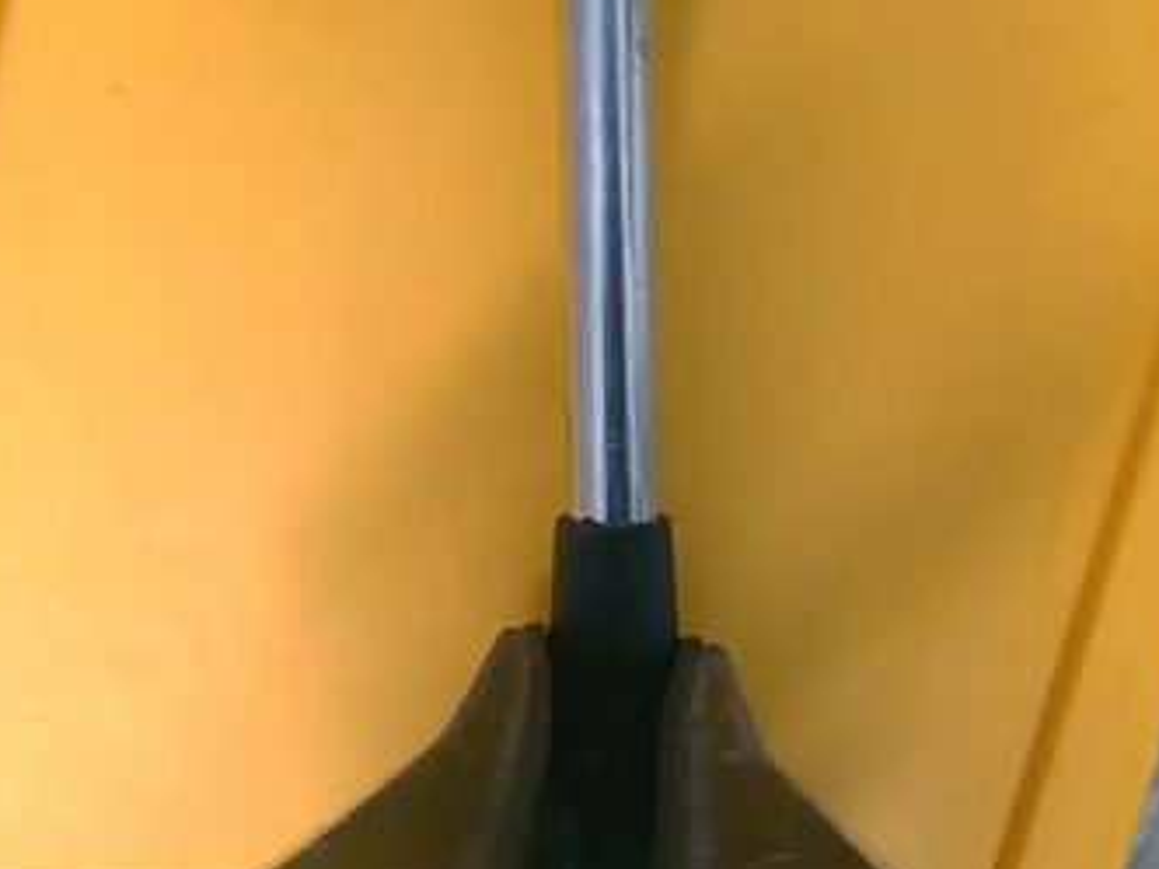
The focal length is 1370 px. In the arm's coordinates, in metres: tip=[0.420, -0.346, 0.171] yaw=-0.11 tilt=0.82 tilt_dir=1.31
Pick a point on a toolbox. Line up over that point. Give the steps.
Toolbox: pixel (102, 361)
Spot straight below the gripper: (632, 669)
Gap right in the image ≈ -0.055 m
Gap up in the image ≈ 0.033 m
Image right, in the arm's axes = (cos(yaw), sin(yaw)) = (cos(-0.11), sin(-0.11)) = (0.994, -0.110)
Image up, in the arm's axes = (-sin(yaw), cos(yaw)) = (0.110, 0.994)
Move = gap right × image right + gap up × image up = -0.055 × (0.994, -0.110) + 0.033 × (0.110, 0.994) = (-0.051, 0.039) m
Target = tip + move = (0.420, -0.346) + (-0.051, 0.039) = (0.369, -0.307) m
Distance to move = √((-0.051)² + 0.039²) = 0.064 m
Already lined up (within 0.02 m)? 0.064 ≥ 0.02, so no
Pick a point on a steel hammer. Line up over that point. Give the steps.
Steel hammer: pixel (595, 186)
Spot straight below the gripper: (632, 669)
Gap right in the image ≈ -0.004 m
Gap up in the image ≈ 0.050 m
Image right, in the arm's axes = (cos(yaw), sin(yaw)) = (cos(-0.11), sin(-0.11)) = (0.994, -0.110)
Image up, in the arm's axes = (-sin(yaw), cos(yaw)) = (0.110, 0.994)
Move = gap right × image right + gap up × image up = -0.004 × (0.994, -0.110) + 0.050 × (0.110, 0.994) = (0.002, 0.050) m
Target = tip + move = (0.420, -0.346) + (0.002, 0.050) = (0.422, -0.296) m
Distance to move = √(0.002² + 0.050²) = 0.050 m
Already lined up (within 0.02 m)? 0.050 ≥ 0.02, so no
